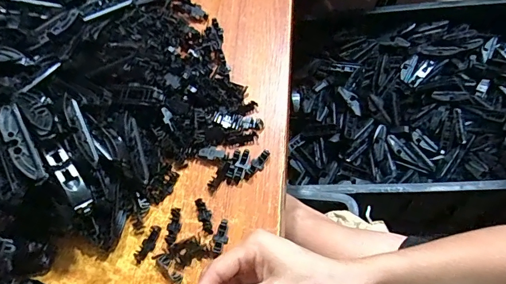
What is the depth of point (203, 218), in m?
0.366
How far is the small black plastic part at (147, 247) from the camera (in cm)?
36.5
